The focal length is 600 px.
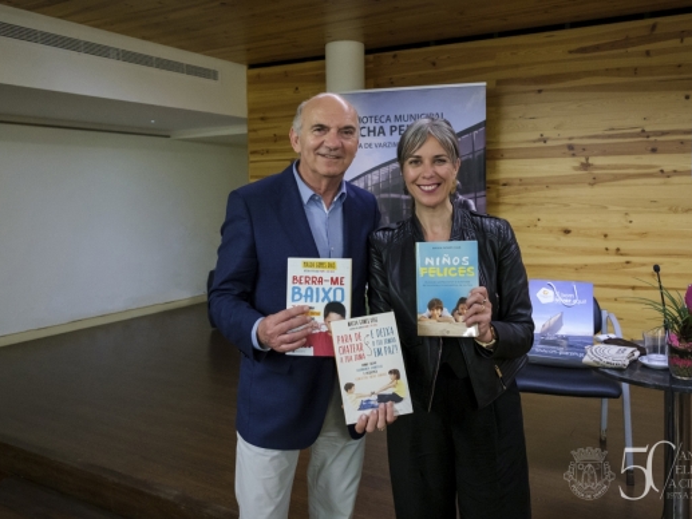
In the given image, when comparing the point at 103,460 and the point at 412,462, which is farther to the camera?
the point at 103,460

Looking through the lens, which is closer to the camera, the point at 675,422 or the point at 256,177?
the point at 675,422

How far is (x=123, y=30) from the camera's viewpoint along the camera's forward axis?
485 centimetres

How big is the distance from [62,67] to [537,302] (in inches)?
152

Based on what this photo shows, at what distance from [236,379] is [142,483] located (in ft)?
5.61

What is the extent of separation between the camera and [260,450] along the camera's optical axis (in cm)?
164

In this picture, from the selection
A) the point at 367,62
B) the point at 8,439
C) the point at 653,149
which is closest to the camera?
the point at 8,439

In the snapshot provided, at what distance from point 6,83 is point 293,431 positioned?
153 inches

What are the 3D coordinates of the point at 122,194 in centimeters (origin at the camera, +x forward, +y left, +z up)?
(685, 252, 73)

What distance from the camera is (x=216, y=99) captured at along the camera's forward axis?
5882mm

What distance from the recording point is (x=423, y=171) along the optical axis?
147cm

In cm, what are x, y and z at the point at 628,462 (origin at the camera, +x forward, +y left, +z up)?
(277, -131, -94)

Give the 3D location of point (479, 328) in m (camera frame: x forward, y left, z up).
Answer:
(1.39, -0.31, -0.16)

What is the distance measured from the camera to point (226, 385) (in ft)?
14.3

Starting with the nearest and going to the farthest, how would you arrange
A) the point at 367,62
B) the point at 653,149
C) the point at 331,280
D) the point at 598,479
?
the point at 331,280 < the point at 598,479 < the point at 653,149 < the point at 367,62

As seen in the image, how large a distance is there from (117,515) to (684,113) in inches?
177

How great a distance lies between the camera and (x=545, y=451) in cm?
309

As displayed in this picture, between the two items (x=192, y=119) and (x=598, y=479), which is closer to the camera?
(x=598, y=479)

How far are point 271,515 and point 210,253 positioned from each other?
6.67 m

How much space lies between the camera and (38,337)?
19.6 feet

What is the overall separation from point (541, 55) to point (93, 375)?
171 inches

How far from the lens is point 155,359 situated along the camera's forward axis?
16.8ft

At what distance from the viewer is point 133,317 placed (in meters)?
6.93
